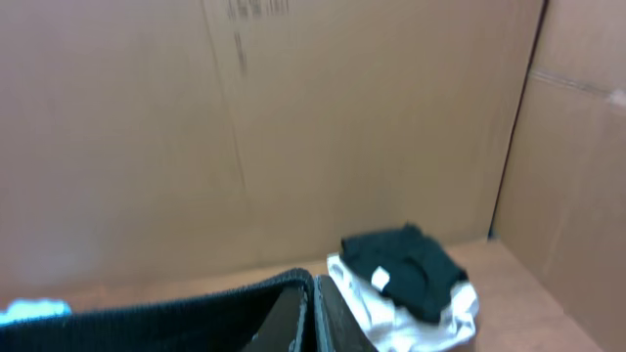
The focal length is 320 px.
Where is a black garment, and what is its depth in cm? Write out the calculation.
Location: (396, 249)
Edge pixels: (363, 234), (450, 298)
Apparent size = sqrt((450 - 363)**2 + (298 - 234)**2) = 108 px
Physical size ~ 22.3 cm
Distance = focal length * physical size / apparent size = 320 * 22.3 / 108 = 66.1 cm
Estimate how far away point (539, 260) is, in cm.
75.4
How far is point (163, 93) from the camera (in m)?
0.624
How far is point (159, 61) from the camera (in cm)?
59.3
